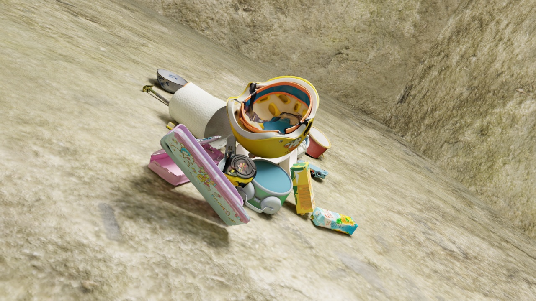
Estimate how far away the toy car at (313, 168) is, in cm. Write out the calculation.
Edges: (297, 161), (327, 175)
Actual size ≈ 10.9 cm
Apparent size = √((327 − 297)² + (175 − 161)²) = 33 px
Focal length ≈ 380 px
Distance = focal length × actual size / apparent size = 380 × 10.9 / 33 = 125.5 cm
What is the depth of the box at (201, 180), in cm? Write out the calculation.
Edges: (169, 131), (246, 223)
Actual size ≈ 22.6 cm
Apparent size = √((246 − 169)² + (223 − 131)²) = 120 px
Distance = focal length × actual size / apparent size = 380 × 22.6 / 120 = 71.6 cm
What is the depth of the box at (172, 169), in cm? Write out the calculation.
Edges: (152, 170), (220, 151)
Actual size ≈ 16.1 cm
Apparent size = √((220 − 152)² + (170 − 151)²) = 71 px
Distance = focal length × actual size / apparent size = 380 × 16.1 / 71 = 86.2 cm
